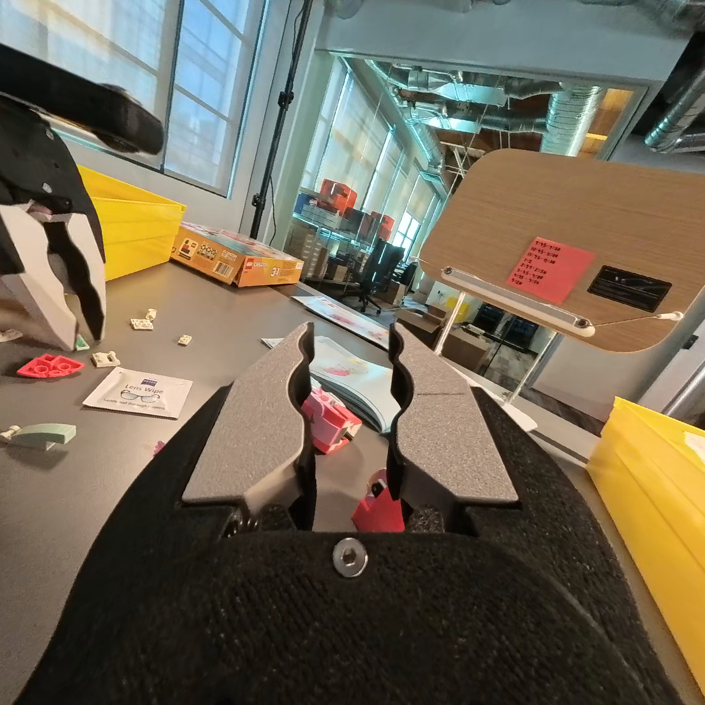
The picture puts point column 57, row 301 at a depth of 8 inches.
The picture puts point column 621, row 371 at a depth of 128 inches.
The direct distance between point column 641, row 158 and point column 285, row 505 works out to 168 inches.
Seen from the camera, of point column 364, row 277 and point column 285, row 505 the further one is point column 364, row 277.
